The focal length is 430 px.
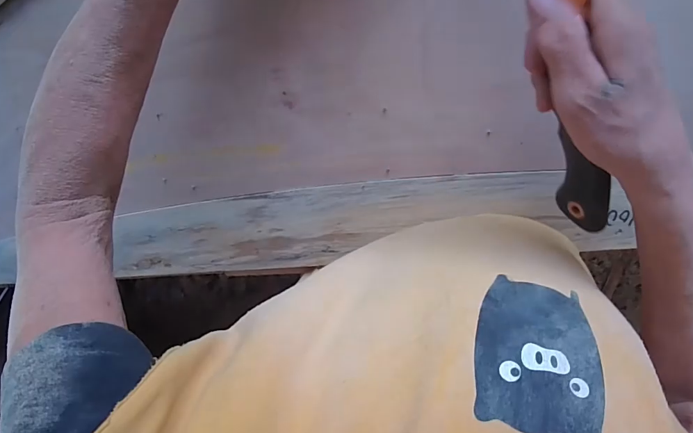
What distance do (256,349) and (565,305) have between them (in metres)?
0.178

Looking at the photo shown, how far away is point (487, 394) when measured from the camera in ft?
0.569

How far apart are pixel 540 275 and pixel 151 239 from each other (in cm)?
41.5

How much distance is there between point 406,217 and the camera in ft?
1.307

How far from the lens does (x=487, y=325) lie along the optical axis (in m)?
0.209

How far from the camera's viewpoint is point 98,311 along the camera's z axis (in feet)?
0.662

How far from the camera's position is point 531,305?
0.223 metres

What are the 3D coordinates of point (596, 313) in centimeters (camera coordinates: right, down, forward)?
(15.0, 5.7, 22.2)

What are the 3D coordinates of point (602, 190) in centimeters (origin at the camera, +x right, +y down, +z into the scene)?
(16.8, -2.1, 24.7)

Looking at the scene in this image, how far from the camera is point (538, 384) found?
0.575 ft

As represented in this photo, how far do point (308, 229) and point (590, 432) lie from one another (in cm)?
32.3

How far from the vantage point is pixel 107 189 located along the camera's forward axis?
265 millimetres

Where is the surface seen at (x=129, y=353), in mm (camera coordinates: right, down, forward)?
(-120, 70, 202)

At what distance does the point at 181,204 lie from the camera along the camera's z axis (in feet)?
1.427

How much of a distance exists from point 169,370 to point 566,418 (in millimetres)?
185

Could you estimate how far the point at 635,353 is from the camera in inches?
7.56
